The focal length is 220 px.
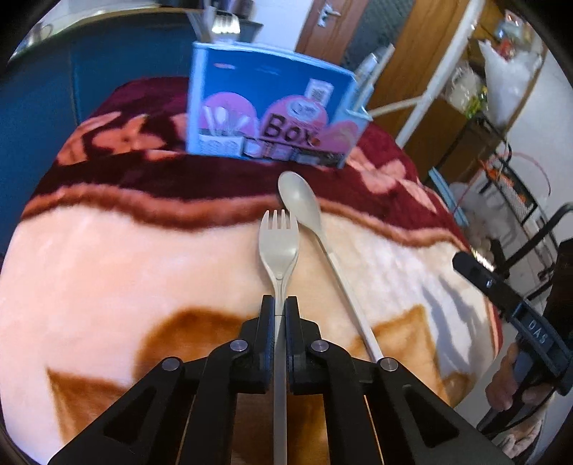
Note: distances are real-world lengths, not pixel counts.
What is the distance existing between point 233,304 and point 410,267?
163 mm

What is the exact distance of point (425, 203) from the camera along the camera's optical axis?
269 millimetres

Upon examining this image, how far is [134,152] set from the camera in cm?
17.4

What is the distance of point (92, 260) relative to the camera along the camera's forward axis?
0.358ft

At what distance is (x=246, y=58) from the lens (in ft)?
0.391

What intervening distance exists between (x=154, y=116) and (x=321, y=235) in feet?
0.862

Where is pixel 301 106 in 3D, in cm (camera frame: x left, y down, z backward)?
(-1.7, -12.0, -16.4)

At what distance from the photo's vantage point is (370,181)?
248 mm

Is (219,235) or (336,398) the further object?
(219,235)

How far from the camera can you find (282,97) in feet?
0.503

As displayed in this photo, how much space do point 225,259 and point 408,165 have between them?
14.91 inches

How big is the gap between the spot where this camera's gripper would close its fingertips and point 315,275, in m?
0.034

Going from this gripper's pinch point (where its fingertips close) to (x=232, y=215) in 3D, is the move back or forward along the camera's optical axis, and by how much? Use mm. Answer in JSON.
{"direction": "forward", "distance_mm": 30}

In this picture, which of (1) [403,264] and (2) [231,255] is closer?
(2) [231,255]

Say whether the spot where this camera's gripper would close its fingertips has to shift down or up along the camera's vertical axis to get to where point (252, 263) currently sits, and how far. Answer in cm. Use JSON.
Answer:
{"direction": "up", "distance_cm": 2.3}

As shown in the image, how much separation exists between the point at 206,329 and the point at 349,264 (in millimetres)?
113

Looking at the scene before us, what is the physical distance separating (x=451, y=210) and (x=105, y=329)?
26.24 inches

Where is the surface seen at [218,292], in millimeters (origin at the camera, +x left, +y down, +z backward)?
(38, 29, -127)

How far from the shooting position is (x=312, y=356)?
2.86 inches

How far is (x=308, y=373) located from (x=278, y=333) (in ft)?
0.143

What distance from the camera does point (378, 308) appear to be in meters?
0.149

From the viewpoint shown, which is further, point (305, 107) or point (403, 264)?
point (403, 264)

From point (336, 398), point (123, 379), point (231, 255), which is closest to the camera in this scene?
point (336, 398)

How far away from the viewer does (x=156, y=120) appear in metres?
0.217

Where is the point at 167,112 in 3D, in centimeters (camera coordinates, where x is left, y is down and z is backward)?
(15.5, -18.0, -23.3)

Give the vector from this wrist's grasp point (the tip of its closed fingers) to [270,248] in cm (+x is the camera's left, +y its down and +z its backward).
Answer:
(0.7, -3.3, -1.0)

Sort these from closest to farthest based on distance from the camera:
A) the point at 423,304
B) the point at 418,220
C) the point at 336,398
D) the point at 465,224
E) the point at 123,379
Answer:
the point at 336,398, the point at 123,379, the point at 423,304, the point at 418,220, the point at 465,224
